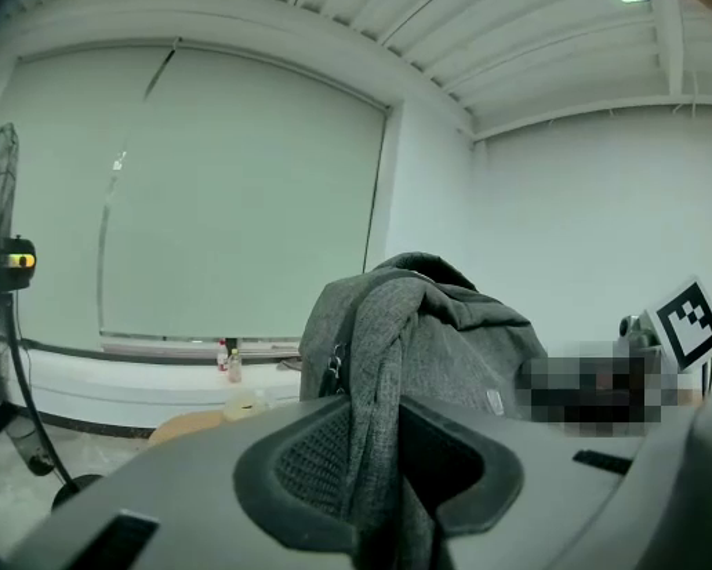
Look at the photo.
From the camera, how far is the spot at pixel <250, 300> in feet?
4.7 ft

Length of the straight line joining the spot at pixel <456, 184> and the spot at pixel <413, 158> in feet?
2.2 ft

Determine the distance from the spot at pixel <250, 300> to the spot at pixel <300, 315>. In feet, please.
1.3 ft

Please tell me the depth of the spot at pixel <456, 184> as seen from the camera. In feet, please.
6.8 ft

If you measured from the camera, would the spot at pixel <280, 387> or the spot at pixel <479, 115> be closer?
The spot at pixel <280, 387>

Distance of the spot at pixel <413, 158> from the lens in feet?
5.7 ft

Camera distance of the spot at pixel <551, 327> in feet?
4.9 ft

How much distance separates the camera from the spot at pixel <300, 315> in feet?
5.3 ft

